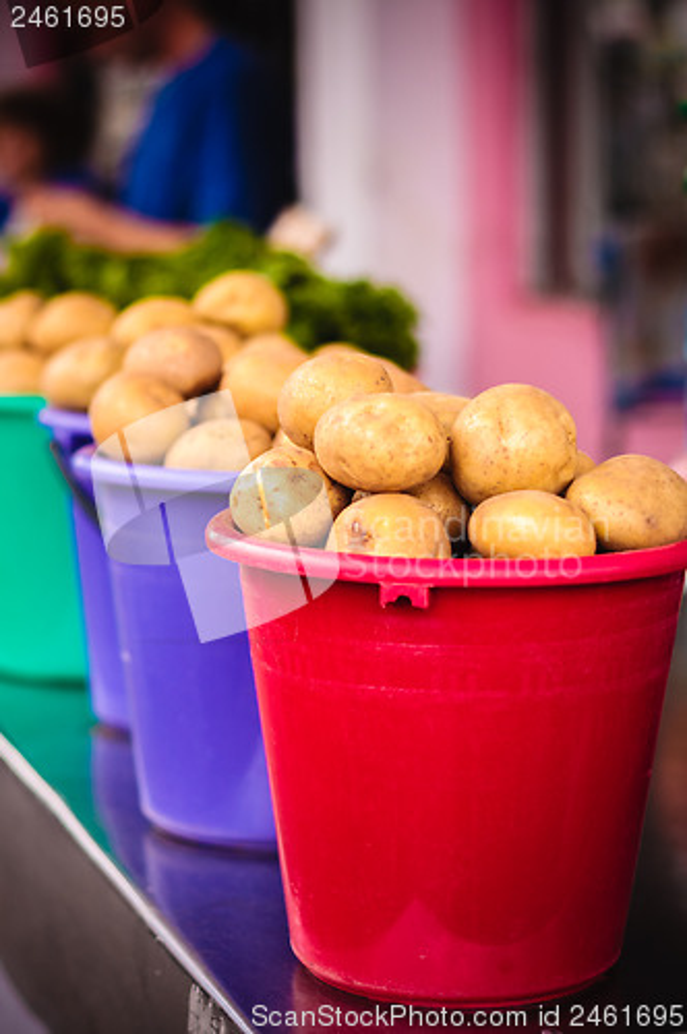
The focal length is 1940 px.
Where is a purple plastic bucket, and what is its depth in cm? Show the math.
Location: (185, 654)
Endpoints: (147, 468), (222, 844)
Size in pixels = √((222 - 147)² + (844 - 468)²) = 383 px
Real size ≈ 26.6 cm
Distance from the camera = focal length · real size / size in pixels = 1940 · 26.6 / 383 = 134.7 cm
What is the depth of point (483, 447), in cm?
115.3
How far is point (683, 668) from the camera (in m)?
1.619
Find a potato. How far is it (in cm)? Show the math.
Location: (379, 443)
Endpoints: (315, 439), (445, 447)
Size in pixels = √((445 - 315)² + (447 - 439)²) = 130 px
Real size ≈ 7.7 cm
Distance from the camera = focal length · real size / size in pixels = 1940 · 7.7 / 130 = 114.9 cm
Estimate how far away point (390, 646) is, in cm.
108.9
